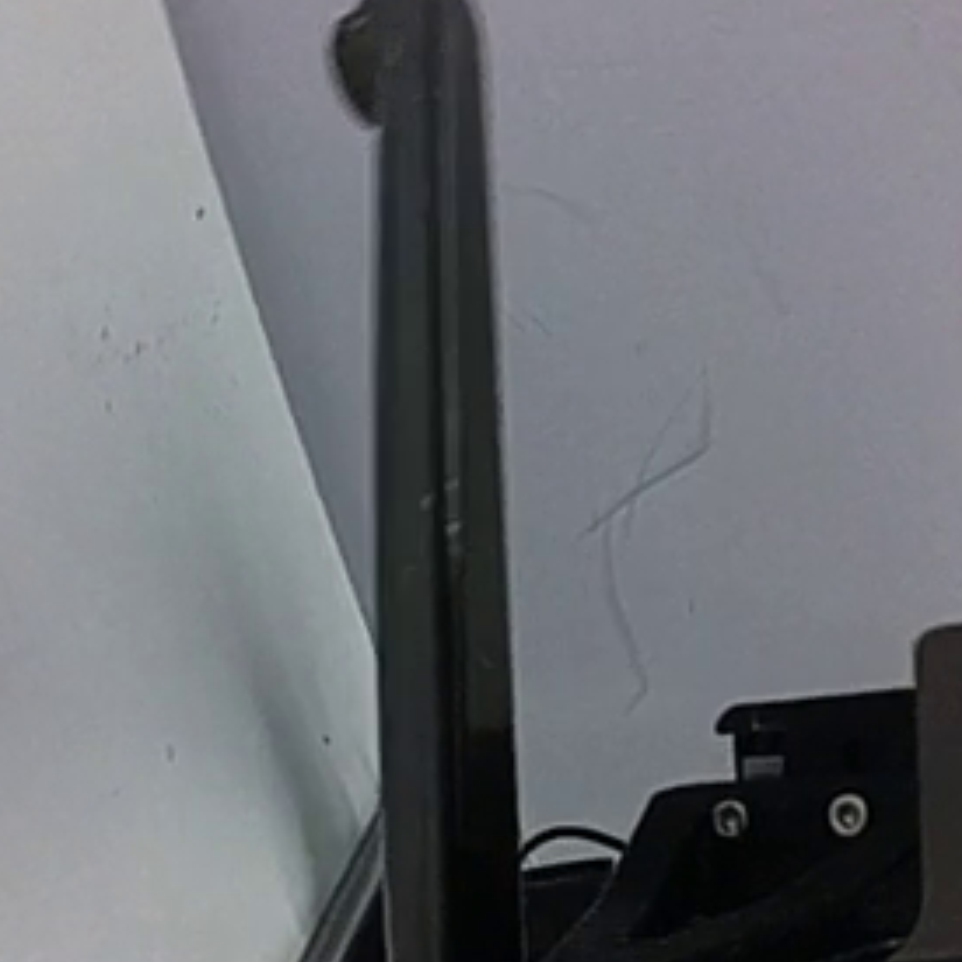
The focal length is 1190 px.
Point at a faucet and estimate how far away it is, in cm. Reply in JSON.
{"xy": [439, 540], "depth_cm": 17.0}
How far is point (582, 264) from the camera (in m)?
0.642
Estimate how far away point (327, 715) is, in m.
0.614
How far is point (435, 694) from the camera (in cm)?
16.5
